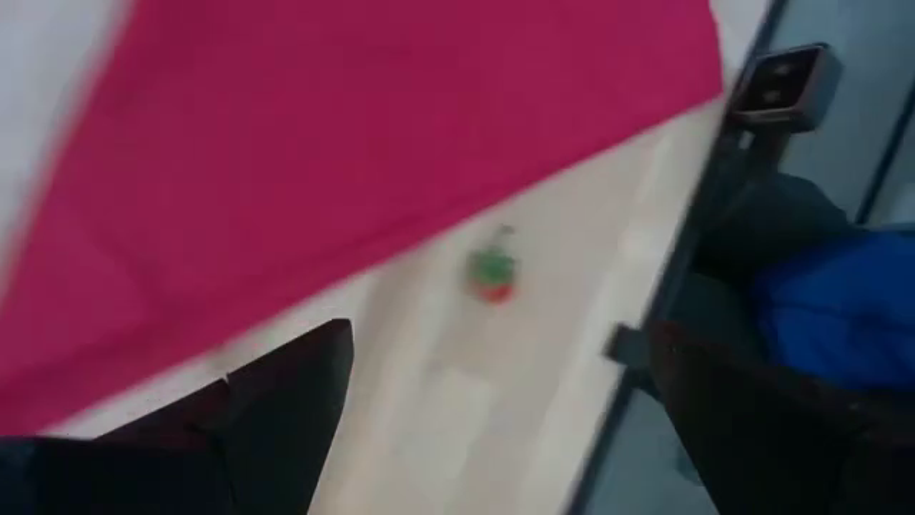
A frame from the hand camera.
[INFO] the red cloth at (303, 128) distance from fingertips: 15.6 cm.
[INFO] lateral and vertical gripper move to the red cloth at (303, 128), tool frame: Left by 8.3 cm and up by 4.1 cm.
